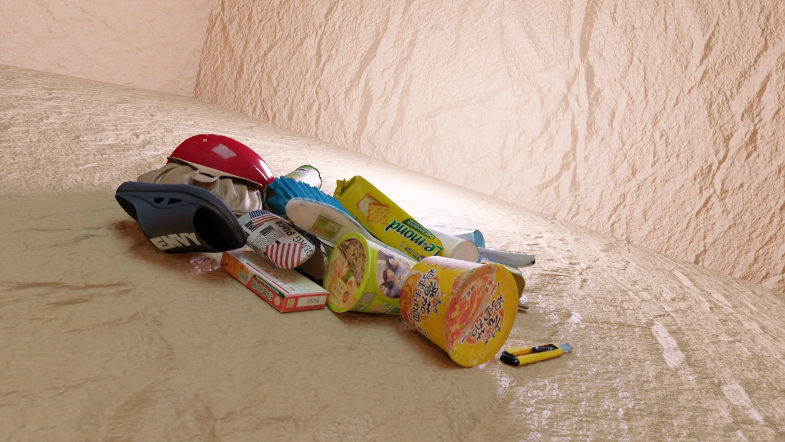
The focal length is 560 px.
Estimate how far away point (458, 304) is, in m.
0.705
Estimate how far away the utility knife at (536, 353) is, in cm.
83.8
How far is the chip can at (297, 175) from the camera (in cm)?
116.7
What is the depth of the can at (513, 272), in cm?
110.9
